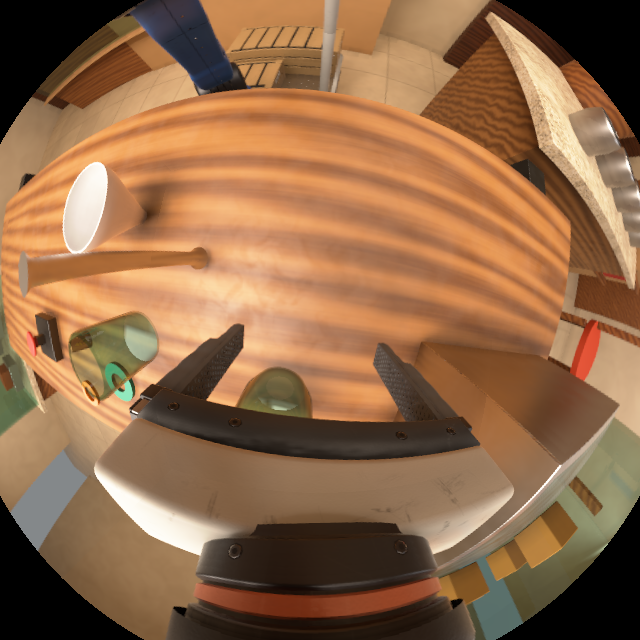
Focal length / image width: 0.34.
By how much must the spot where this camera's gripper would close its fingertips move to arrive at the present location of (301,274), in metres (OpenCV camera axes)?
(-0.014, -0.080, 0.059)

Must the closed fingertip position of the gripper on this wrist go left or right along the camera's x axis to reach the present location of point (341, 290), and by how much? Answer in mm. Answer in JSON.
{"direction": "right", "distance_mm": 36}

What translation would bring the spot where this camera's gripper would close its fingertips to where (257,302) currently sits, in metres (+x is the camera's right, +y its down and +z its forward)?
(-0.071, -0.047, 0.066)

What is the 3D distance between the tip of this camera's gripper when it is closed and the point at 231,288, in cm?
13.7

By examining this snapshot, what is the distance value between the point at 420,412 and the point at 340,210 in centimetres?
23.5

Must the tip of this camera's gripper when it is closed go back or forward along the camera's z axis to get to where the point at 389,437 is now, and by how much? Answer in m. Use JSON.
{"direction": "back", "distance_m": 0.139}

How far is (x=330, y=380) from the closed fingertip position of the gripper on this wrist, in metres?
0.12

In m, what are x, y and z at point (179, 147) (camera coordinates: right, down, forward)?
(-0.208, -0.255, 0.206)

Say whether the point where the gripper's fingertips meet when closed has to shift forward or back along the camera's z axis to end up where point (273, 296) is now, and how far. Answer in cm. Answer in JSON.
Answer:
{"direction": "forward", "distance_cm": 6.5}

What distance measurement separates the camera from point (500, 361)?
0.25 meters

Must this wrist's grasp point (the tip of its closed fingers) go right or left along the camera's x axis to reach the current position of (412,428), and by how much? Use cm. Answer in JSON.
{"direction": "right", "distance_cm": 4.5}

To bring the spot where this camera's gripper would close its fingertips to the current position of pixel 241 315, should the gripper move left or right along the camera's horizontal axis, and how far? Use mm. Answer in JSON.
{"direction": "left", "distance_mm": 94}

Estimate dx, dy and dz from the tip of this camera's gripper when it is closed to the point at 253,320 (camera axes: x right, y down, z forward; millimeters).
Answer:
(-78, -24, 72)

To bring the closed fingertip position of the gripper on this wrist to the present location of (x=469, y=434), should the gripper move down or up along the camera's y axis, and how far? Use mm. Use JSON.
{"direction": "down", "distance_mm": 23}

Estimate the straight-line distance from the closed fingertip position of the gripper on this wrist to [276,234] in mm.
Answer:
144

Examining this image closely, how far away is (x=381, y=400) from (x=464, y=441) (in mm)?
269

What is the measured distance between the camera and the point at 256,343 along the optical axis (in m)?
0.29

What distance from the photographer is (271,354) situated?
0.29 meters

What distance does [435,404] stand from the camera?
10.8cm

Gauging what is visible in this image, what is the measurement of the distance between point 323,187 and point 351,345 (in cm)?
20.9
